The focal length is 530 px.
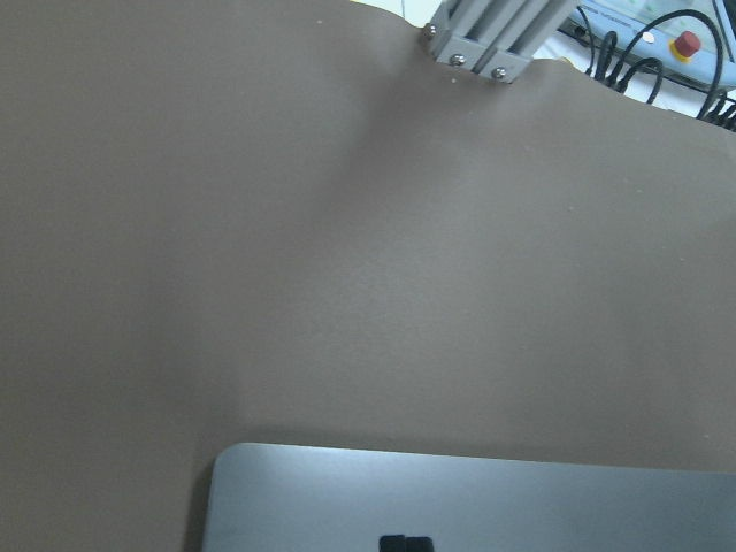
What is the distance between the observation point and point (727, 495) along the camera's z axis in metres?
0.306

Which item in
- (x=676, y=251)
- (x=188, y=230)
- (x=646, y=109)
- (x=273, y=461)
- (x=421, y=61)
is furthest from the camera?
(x=646, y=109)

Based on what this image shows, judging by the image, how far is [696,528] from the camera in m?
0.288

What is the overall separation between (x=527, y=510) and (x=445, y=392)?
66 mm

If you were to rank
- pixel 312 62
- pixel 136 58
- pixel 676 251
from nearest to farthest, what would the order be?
pixel 136 58 < pixel 312 62 < pixel 676 251

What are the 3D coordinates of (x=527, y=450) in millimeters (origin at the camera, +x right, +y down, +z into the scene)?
(82, 88, 275)

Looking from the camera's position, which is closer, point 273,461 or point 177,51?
point 273,461

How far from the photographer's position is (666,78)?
619mm

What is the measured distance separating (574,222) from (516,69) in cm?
11.1

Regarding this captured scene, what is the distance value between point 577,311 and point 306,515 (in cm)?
20.1

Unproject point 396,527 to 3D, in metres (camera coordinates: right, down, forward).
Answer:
(0.012, 0.106, 0.228)

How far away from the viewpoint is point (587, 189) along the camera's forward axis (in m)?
0.370

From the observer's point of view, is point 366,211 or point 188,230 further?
point 366,211

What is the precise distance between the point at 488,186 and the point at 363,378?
0.498 ft

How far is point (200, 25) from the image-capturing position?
0.295 metres

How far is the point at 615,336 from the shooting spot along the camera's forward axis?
32.9 cm

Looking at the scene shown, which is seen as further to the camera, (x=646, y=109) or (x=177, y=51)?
(x=646, y=109)

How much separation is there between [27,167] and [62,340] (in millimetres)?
80

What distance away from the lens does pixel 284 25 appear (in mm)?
319

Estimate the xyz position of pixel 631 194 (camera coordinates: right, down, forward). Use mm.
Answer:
(190, -61, 386)

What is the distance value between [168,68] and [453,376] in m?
0.217

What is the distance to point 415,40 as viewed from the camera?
14.04 inches

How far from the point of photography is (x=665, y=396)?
1.072 ft
